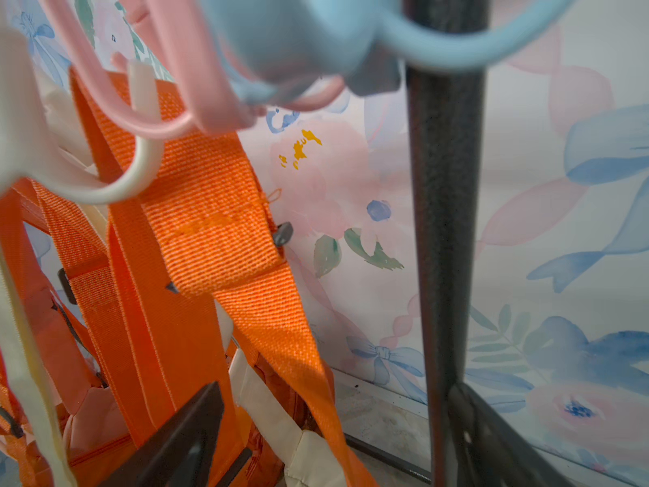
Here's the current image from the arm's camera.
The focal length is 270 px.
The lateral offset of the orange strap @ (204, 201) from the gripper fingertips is 5 centimetres left.
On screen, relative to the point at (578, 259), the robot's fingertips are lower.
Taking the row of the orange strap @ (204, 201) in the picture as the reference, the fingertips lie below it.
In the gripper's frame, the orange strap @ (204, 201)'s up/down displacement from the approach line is 6 centimetres up.
